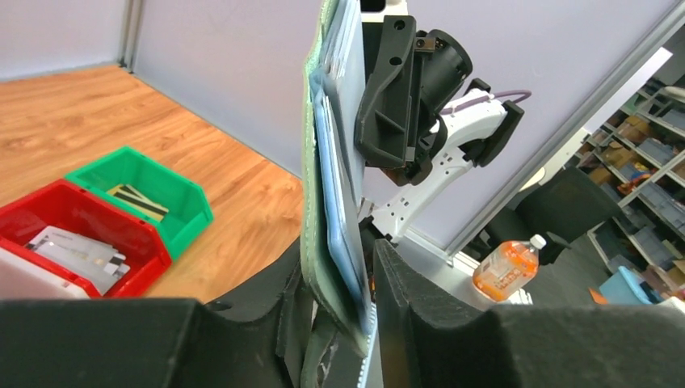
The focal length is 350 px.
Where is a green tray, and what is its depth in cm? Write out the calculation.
Pixel: (124, 167)
Endpoints: (101, 158), (200, 233)
Size in pixels = sqrt((200 - 101)^2 + (233 - 158)^2) = 124 px
Real size ≈ 18.5 cm
Distance = focal length * real size / size in pixels = 350 * 18.5 / 124 = 52.2 cm
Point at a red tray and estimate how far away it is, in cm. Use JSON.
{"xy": [60, 205], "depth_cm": 47.7}
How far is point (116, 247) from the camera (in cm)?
50.4
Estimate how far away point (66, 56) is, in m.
0.762
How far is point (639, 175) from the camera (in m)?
4.673
